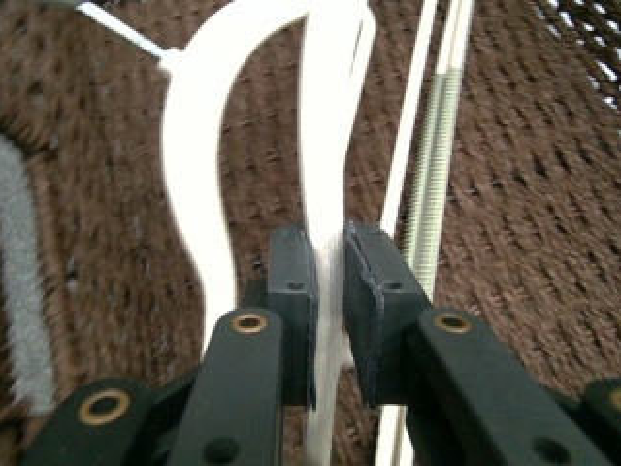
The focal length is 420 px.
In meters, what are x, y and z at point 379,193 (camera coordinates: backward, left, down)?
(-0.207, -0.033, -0.019)

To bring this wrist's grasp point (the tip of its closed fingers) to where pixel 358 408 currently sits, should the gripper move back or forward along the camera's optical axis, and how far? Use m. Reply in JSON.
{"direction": "forward", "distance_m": 0.061}

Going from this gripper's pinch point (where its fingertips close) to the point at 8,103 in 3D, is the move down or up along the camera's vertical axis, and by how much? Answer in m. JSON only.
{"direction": "up", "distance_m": 0.047}

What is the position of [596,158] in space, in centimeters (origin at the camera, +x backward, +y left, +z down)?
(-21.5, -14.0, -3.7)

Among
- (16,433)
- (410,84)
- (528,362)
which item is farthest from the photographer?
(410,84)

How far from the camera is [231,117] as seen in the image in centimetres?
22.0

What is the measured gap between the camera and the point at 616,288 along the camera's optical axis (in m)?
0.194

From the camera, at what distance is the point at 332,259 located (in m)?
0.111

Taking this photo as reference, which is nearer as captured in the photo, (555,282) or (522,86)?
(555,282)

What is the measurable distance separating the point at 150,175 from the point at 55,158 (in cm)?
6.3

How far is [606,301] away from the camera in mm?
192

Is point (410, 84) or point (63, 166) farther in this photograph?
point (410, 84)

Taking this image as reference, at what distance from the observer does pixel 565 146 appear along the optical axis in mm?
217

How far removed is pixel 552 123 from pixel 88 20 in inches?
10.21

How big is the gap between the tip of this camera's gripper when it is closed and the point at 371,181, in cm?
10.4

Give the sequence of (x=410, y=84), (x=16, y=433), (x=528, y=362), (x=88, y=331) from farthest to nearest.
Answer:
1. (x=410, y=84)
2. (x=528, y=362)
3. (x=88, y=331)
4. (x=16, y=433)

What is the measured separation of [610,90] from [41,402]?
0.277 m

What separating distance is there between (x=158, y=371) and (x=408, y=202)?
5.42 inches

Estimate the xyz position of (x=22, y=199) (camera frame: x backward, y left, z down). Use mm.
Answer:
(-117, 84, -10)

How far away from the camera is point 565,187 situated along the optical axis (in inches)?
8.26

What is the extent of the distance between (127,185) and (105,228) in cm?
3.8

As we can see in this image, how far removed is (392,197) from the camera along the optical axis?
206mm

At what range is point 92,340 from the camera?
0.133m

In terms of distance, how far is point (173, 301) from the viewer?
7.39 inches

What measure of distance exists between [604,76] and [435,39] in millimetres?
87

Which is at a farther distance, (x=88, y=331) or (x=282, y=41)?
(x=282, y=41)

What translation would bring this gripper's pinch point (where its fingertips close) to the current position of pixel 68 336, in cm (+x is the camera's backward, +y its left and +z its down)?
(-0.6, 7.4, 2.3)
